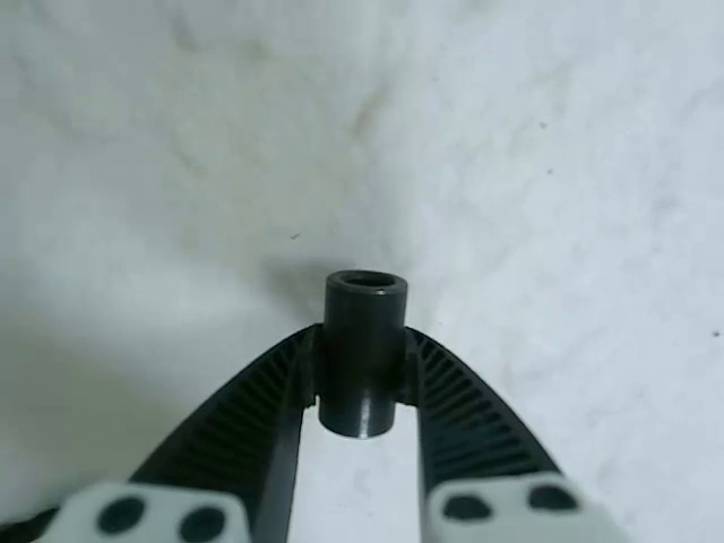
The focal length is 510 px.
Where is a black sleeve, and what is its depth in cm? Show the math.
Pixel: (364, 303)
Opposite edges: (367, 270), (367, 438)
Span in the image = 438 - 270 = 168 px
True span: about 4.1 cm
Distance from the camera = focal length * true span / span in the image = 510 * 4.1 / 168 = 12.4 cm
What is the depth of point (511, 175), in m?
0.129
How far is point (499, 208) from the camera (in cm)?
13.2
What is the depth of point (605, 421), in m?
0.156
